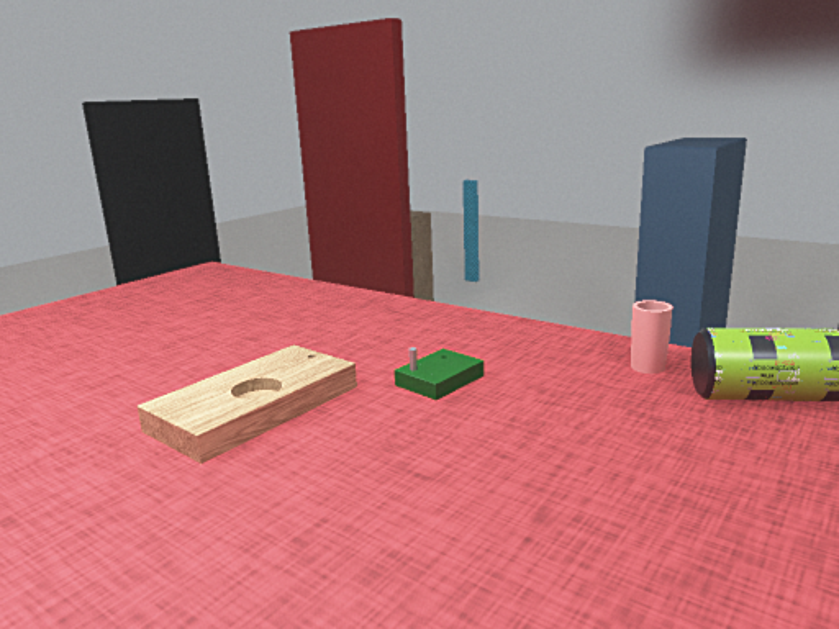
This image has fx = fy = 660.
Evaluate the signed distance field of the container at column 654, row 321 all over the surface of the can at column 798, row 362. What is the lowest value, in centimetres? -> 3
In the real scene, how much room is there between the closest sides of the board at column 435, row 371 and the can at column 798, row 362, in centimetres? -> 20
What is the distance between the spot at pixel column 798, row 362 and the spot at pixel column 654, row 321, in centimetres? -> 13
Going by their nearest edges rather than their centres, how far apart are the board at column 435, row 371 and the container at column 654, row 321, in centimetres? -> 15
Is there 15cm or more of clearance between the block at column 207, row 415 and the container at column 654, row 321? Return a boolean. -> True
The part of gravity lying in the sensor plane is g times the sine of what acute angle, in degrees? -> 72
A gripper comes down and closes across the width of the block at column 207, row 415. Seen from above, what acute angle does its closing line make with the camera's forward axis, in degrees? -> 51
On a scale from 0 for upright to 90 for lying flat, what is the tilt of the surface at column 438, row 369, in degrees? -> 90
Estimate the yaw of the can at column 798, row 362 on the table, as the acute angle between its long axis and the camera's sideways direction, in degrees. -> 7
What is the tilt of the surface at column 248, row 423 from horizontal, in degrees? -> 89
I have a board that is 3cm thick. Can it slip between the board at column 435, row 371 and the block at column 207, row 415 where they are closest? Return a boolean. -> True
